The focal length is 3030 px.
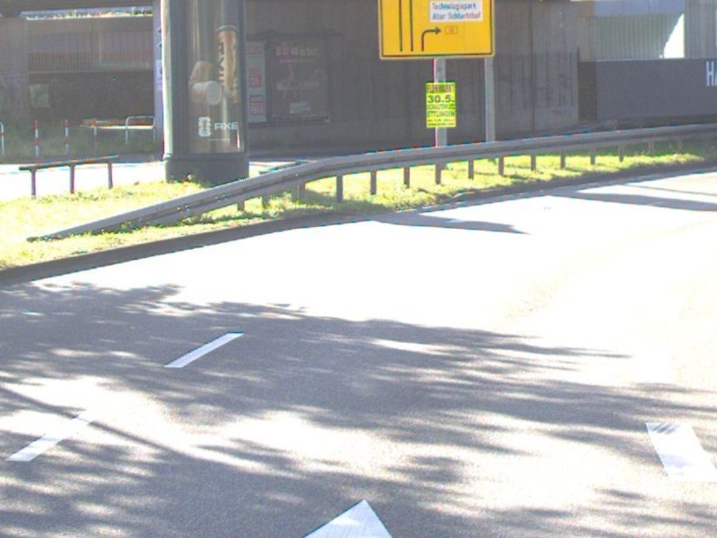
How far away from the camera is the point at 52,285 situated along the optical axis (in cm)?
2983

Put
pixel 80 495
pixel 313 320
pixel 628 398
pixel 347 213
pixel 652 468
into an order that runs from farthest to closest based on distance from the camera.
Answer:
pixel 347 213 → pixel 313 320 → pixel 628 398 → pixel 652 468 → pixel 80 495

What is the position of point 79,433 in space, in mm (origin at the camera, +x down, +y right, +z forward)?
(898, -1539, 16686)

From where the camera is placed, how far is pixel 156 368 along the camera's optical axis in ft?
68.3

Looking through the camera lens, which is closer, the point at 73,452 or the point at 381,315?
the point at 73,452

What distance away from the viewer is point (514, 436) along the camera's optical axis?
17.2 metres

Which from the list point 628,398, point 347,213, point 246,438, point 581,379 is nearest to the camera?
point 246,438

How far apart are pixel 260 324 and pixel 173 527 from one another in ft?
40.8

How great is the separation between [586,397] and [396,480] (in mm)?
4956

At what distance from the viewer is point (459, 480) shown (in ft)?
48.5

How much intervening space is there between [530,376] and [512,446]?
183 inches

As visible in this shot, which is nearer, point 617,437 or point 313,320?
point 617,437

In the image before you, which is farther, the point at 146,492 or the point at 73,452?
the point at 73,452

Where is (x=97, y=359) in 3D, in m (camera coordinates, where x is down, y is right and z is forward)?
(0.63, -1.85, 21.42)

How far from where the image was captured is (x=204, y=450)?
1598 cm

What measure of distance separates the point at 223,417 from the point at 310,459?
210 centimetres

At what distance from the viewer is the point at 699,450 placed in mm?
16425

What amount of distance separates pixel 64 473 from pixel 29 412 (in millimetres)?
3394

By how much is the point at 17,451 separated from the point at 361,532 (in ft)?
11.0

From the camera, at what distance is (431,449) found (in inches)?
643

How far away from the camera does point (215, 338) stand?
2353cm

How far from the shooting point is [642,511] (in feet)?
44.4

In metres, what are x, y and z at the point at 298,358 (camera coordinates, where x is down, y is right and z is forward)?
(0.64, -0.43, 21.92)
